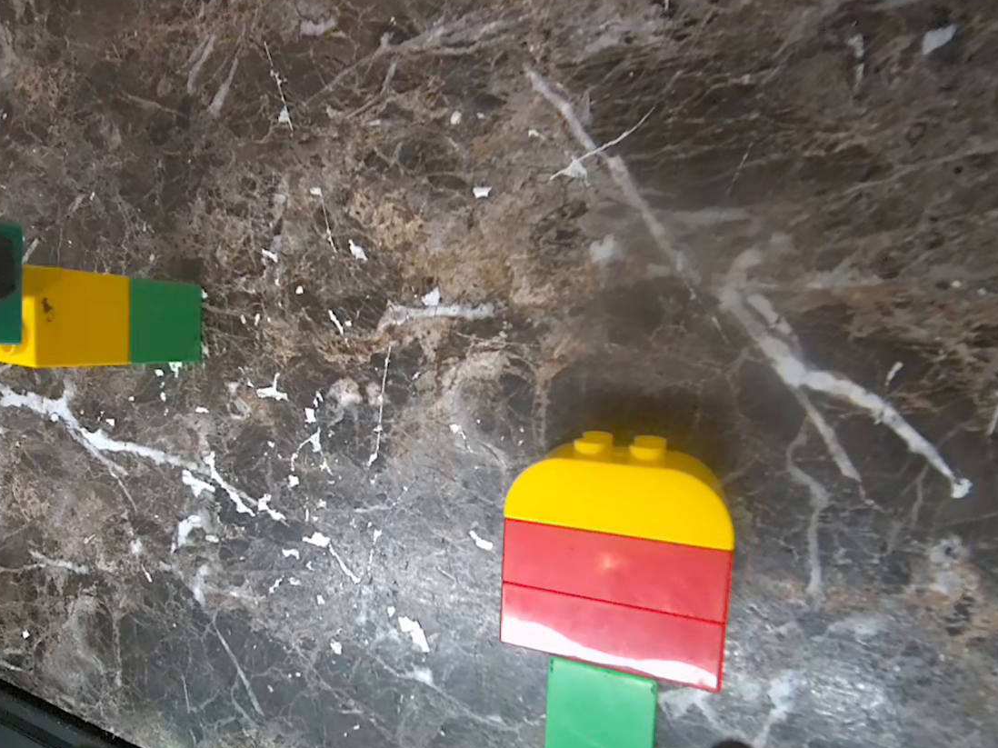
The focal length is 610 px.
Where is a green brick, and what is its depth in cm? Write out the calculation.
Position in the image: (596, 702)
Edges: (546, 728), (653, 736)
Apparent size = sqrt((653 - 546)**2 + (736 - 728)**2) = 107 px
Actual size ~ 3.1 cm
Depth = focal length * actual size / apparent size = 610 * 3.1 / 107 = 17.7 cm
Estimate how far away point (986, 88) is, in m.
0.156
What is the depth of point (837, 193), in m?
0.172
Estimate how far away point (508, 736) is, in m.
0.233
